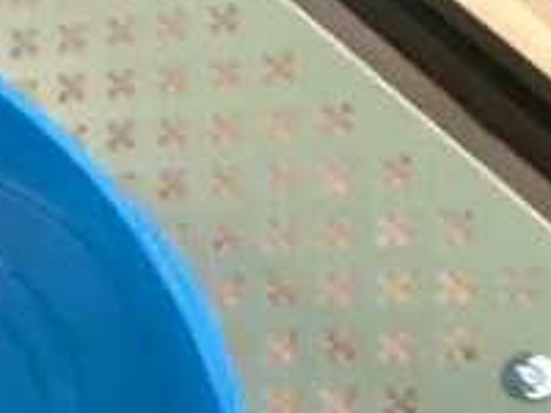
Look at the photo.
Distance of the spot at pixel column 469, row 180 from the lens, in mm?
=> About 181 mm
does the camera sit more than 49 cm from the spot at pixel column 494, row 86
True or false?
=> False
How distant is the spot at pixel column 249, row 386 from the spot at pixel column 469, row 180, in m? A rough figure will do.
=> About 0.06 m
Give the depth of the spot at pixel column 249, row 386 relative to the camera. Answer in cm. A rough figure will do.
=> About 18 cm
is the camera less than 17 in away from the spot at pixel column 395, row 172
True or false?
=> True
